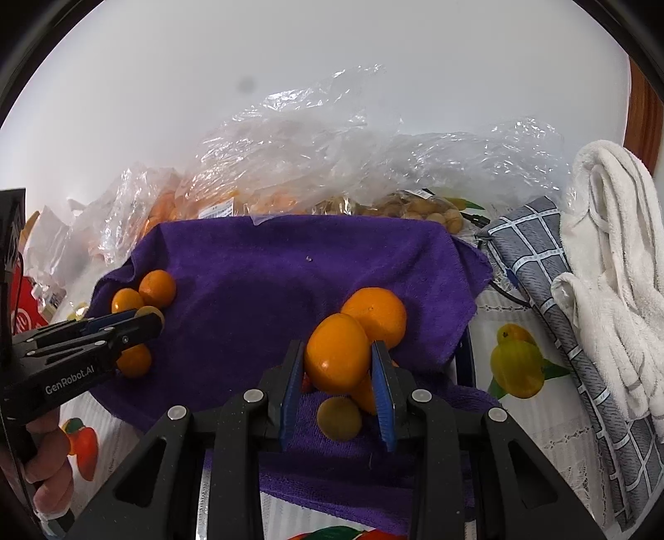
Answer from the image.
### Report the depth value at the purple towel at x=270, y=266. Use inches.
~9 inches

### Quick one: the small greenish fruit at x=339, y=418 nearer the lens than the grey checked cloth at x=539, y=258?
yep

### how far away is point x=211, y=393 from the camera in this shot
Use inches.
~6 inches

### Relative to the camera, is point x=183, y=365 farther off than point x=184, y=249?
nope

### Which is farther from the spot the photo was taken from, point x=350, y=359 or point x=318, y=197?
point x=318, y=197

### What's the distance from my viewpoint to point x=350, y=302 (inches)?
~6 inches

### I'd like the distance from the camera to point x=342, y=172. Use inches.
~9 inches

